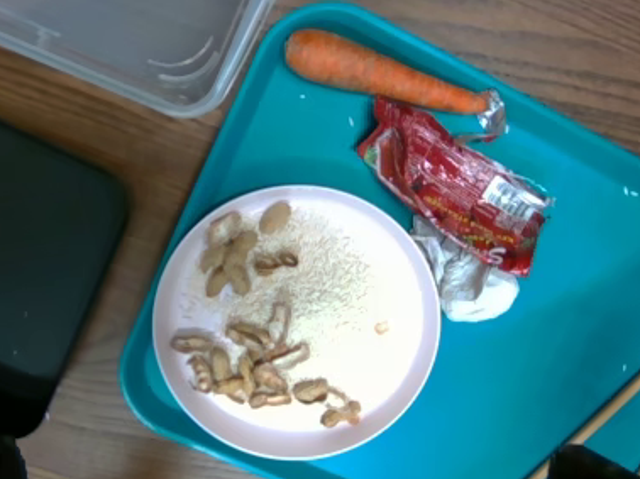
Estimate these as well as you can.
Q: An arrow in the image starts at the carrot near (329, 60) and ends at the red wrapper near (457, 187). Ignoring vertical movement, which way does it point, right or left?
A: right
Q: If I tell someone standing where the camera is to look left of the carrot near (329, 60) to find the red wrapper near (457, 187), is that correct advice?
A: no
Q: If you swept your eyes down from the top edge of the picture, which of the red wrapper near (457, 187) or the carrot near (329, 60) would you come to first?
A: the carrot
